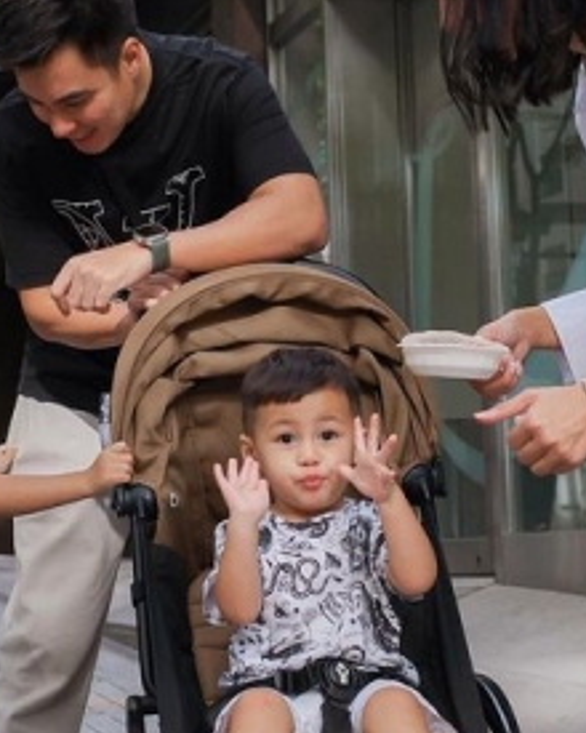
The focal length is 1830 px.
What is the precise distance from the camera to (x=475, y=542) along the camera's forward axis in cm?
943

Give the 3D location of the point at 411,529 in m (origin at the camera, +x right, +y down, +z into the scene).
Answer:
(0.20, 0.27, 3.10)

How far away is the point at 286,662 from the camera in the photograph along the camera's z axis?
3101mm

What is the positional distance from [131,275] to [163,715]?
79cm

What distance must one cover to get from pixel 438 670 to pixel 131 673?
18.0 ft

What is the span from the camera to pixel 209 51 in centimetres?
374

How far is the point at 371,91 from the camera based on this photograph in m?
11.0

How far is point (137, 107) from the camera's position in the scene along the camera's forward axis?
3604mm

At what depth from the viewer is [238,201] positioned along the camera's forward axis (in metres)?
3.72

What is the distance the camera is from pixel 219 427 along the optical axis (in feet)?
11.3

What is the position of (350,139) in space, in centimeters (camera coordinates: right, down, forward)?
(35, -139, 1118)

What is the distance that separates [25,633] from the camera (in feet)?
12.0

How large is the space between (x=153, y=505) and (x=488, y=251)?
240 inches

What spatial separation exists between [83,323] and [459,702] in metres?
1.05

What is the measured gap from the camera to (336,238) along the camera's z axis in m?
11.2

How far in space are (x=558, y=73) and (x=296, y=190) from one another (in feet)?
2.94

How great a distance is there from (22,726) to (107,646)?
5.96 m

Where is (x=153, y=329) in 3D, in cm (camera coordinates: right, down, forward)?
(-25, -7, 331)
